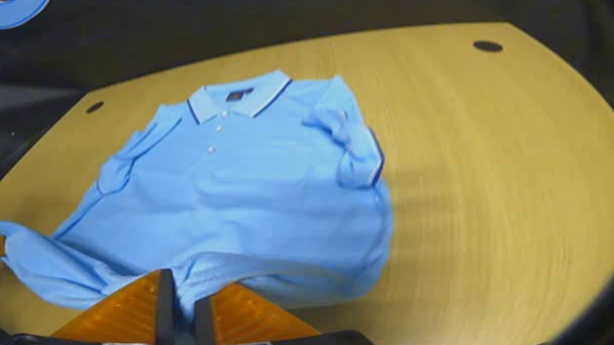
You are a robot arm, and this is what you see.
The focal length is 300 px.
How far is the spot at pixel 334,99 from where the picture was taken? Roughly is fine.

approximately 41 cm

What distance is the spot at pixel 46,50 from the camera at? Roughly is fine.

approximately 47 cm

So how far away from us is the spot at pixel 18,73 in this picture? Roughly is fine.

approximately 45 cm

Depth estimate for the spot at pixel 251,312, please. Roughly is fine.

approximately 10 cm

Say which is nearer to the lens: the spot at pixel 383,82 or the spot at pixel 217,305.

the spot at pixel 217,305

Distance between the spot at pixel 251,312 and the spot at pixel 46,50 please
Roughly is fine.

approximately 81 cm

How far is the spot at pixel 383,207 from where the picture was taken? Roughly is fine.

approximately 29 cm

